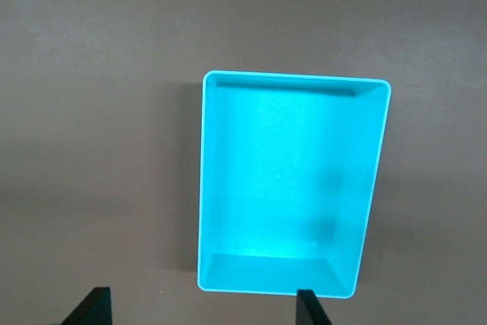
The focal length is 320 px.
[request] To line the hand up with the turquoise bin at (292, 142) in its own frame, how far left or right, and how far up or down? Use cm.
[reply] Go 12.1 cm right and 8.1 cm up.
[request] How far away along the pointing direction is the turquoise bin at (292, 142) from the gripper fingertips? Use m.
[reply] 0.369 m.
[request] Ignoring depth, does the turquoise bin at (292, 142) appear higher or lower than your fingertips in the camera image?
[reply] The turquoise bin at (292, 142) is higher in the camera image.
